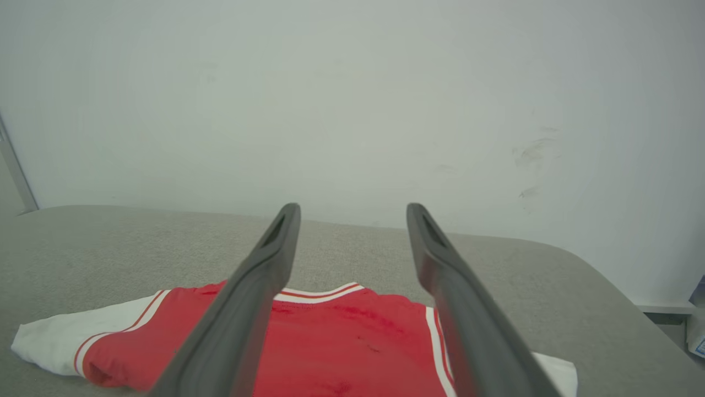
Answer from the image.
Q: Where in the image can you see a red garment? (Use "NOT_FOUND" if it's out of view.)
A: [341, 341]
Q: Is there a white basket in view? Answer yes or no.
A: No.
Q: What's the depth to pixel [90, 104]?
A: Approximately 678mm.
